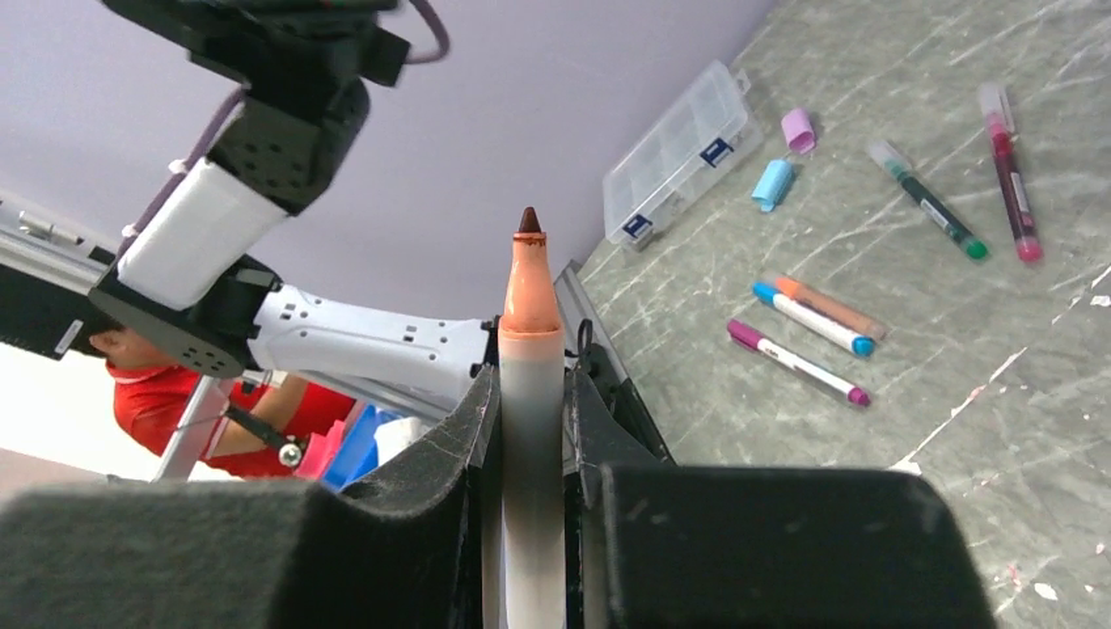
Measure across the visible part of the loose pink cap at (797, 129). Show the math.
Actual size ~ 4.1 cm
Endpoints: (791, 111), (805, 152)
Apparent size = sqrt((805 - 791)**2 + (152 - 111)**2) = 43 px
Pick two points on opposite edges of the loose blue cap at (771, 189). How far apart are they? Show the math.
Actual size ~ 4.8 cm
Endpoints: (760, 209), (788, 160)
Apparent size = sqrt((788 - 760)**2 + (209 - 160)**2) = 56 px
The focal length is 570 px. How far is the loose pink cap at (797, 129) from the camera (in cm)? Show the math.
Depth = focal length * actual size / apparent size = 570 * 4.1 / 43 = 54.3 cm
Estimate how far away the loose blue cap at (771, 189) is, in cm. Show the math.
Depth = focal length * actual size / apparent size = 570 * 4.8 / 56 = 48.9 cm
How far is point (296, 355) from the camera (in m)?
0.474
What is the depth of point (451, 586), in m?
0.060
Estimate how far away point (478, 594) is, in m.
0.078
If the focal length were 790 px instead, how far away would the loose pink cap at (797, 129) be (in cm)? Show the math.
Depth = focal length * actual size / apparent size = 790 * 4.1 / 43 = 75.3 cm
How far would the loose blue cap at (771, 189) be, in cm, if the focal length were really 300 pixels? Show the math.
Depth = focal length * actual size / apparent size = 300 * 4.8 / 56 = 25.7 cm
